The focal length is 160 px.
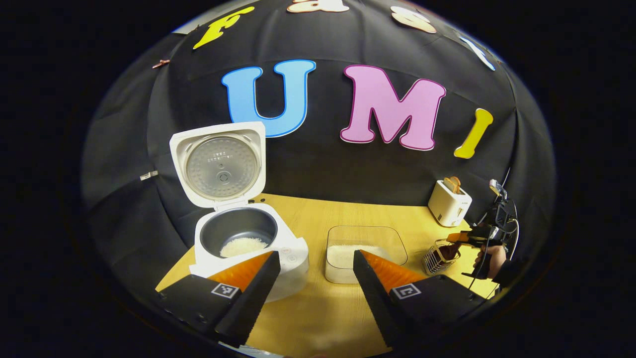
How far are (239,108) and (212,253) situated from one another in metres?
0.517

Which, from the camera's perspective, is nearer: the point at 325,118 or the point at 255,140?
the point at 255,140

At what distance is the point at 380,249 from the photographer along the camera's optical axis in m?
0.425

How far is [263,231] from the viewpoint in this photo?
0.436 metres

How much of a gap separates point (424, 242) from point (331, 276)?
0.387m

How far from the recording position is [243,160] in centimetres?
37.9

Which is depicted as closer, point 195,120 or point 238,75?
point 238,75

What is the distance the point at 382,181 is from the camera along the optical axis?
615 millimetres

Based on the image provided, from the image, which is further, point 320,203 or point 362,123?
point 320,203

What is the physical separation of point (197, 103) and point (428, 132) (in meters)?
0.902

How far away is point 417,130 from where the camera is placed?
44.3 cm

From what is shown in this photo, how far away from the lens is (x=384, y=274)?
9.1 cm

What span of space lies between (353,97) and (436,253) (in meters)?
0.583

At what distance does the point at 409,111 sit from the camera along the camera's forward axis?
40.6 cm

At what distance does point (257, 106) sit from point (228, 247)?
0.514 m

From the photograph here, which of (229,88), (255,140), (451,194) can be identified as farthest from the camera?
(451,194)

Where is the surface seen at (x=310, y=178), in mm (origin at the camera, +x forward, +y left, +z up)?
(646, 28, 22)

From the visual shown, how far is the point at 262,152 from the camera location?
1.282ft

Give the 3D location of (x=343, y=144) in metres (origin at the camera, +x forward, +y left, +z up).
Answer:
(0.525, -0.088, 0.152)

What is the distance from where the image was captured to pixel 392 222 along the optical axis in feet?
1.999

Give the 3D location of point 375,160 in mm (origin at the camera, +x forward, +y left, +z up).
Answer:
(554, -212, 95)

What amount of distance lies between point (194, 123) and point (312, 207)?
2.296ft

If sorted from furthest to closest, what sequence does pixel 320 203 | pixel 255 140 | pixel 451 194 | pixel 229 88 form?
pixel 320 203, pixel 451 194, pixel 229 88, pixel 255 140
